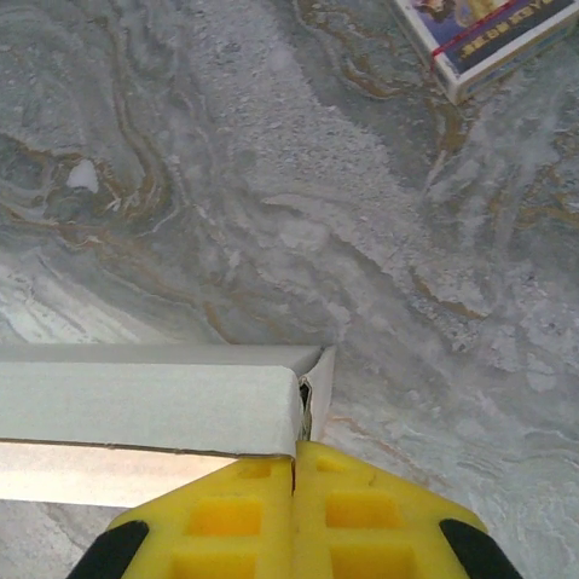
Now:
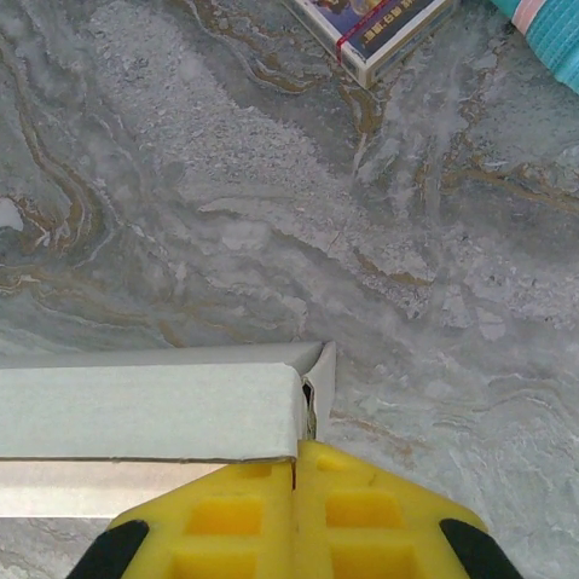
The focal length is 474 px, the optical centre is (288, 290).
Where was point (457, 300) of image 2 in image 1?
[509, 341]
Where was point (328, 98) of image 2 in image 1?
[413, 108]
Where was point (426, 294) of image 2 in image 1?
[476, 328]
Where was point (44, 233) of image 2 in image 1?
[115, 199]
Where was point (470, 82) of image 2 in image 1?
[571, 113]
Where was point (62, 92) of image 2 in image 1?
[155, 66]
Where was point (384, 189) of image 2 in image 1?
[454, 212]
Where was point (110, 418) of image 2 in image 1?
[123, 405]
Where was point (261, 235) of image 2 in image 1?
[319, 237]
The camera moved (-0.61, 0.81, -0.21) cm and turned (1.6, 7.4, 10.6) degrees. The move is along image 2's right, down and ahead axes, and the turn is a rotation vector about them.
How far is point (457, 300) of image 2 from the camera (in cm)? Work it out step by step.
Same point in image 1: (509, 341)
Lens distortion: small
Without the rotation = (509, 341) rotated by (-1.6, -7.4, -10.6) degrees = (445, 317)
Parallax in y = 317 - 300 = 17 px
Pixels from centre = 317 - 290 = 27 px
Depth = (focal length * move down - pixels from centre * move ahead) / parallax = (474 * 0.81 - 27 * (-0.21)) / 17 = (383.94 - (-5.67)) / 17 = 389.61 / 17 = 22.9 cm
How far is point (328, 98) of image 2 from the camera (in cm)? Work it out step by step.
Same point in image 1: (413, 108)
Lens distortion: small
Without the rotation = (413, 108) rotated by (-1.6, -7.4, -10.6) degrees = (316, 113)
Parallax in y = 113 - 98 = 15 px
Pixels from centre = 113 - 290 = -177 px
Depth = (focal length * move down - pixels from centre * move ahead) / parallax = (474 * 0.81 - (-177) * (-0.21)) / 15 = (383.94 - 37.17) / 15 = 346.77 / 15 = 23.1 cm
